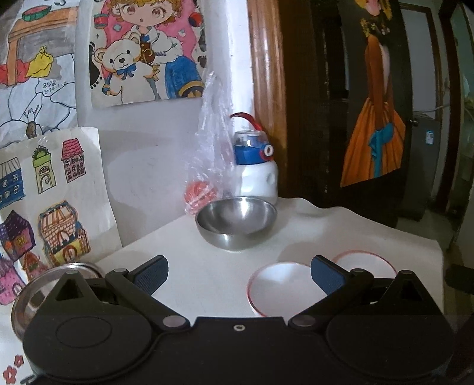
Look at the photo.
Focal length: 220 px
How wide do my fingers need to spread to hold the steel bowl at [233, 224]? I need it in m.
0.116 m
Compute the depth of the plastic bag at [209, 167] in camera coordinates. I need it in m.
0.365 m
how far between the plastic bag at [209, 167] and the steel bowl at [233, 224]
I need it in m.
0.101 m
